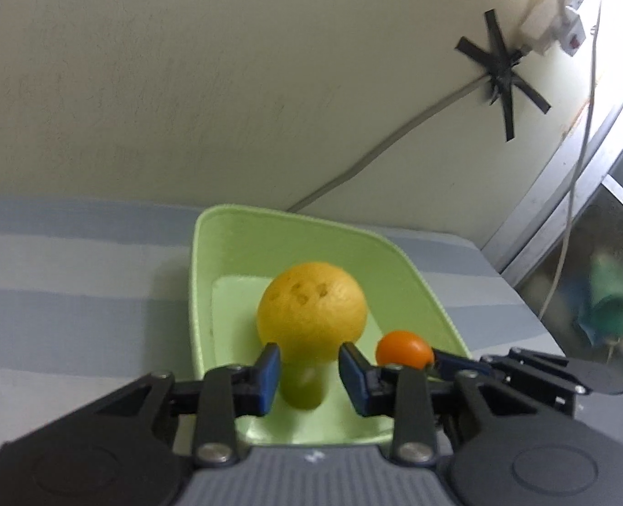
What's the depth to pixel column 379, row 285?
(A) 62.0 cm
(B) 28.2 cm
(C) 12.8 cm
B
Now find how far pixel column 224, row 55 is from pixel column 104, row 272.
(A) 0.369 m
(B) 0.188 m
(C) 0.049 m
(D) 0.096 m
B
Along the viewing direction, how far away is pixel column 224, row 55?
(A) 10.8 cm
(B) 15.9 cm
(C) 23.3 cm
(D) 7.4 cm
C
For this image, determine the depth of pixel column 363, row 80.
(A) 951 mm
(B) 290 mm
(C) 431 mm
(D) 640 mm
B
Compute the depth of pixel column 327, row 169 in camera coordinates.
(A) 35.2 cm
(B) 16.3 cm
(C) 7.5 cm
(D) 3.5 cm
A
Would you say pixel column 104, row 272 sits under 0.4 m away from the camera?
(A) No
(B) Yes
B
